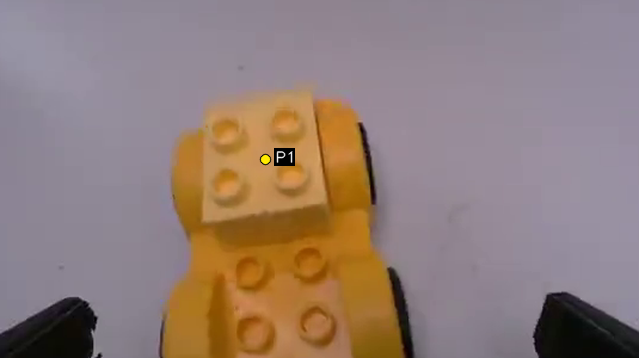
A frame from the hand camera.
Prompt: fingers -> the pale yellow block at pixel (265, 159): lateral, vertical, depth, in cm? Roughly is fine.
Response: 1 centimeter to the left, 2 centimeters up and 4 centimeters forward

